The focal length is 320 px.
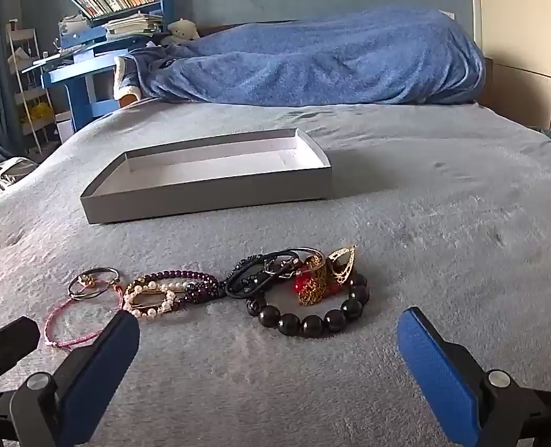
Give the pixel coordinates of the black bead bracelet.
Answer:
[311,311]

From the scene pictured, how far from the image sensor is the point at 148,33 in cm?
120.9

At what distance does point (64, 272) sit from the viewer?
0.26 m

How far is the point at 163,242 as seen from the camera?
303mm

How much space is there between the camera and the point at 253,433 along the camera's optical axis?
0.13 m

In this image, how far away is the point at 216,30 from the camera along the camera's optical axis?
1.62 metres

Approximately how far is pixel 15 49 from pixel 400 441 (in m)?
2.62

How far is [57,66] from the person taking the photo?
1.36m

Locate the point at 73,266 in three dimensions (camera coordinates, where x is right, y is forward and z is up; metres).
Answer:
(-0.198, 0.271, -0.042)

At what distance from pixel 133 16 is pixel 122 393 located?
1552 mm

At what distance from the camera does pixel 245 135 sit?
501mm

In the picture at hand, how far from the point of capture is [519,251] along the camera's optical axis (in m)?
0.25

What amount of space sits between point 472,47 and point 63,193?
1297mm

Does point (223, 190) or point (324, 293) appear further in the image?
point (223, 190)

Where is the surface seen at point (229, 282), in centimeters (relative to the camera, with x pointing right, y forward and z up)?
(-3.4, 24.1, -4.5)

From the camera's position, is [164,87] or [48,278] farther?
[164,87]

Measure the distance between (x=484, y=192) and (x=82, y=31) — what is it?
2.16 meters

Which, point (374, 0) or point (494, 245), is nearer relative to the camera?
point (494, 245)
